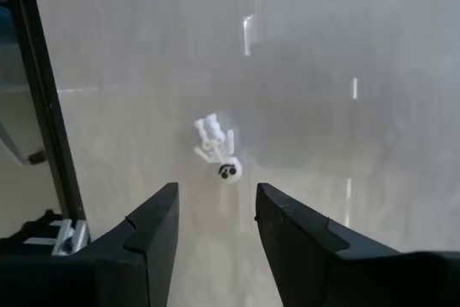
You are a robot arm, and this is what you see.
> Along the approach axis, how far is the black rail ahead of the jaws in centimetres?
Approx. 6.2 centimeters
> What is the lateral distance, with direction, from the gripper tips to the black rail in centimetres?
9.7 centimeters left
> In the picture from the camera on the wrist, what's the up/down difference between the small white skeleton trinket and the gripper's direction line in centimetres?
0.6 centimeters up
